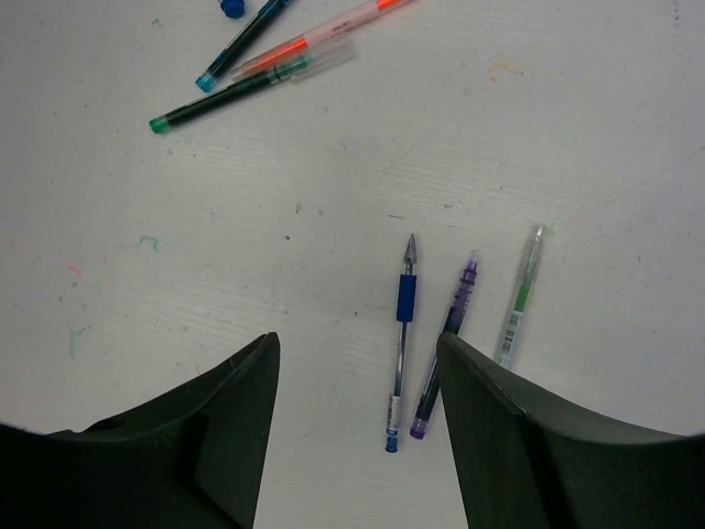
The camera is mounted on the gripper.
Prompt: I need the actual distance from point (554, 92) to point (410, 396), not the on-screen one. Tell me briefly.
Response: The real-world distance between point (554, 92) and point (410, 396) is approximately 20.7 centimeters.

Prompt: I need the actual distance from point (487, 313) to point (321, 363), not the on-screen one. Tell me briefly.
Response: The real-world distance between point (487, 313) and point (321, 363) is approximately 11.1 centimeters.

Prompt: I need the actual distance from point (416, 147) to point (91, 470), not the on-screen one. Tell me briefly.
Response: The real-world distance between point (416, 147) and point (91, 470) is approximately 25.2 centimeters.

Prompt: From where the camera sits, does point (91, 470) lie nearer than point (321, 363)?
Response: yes

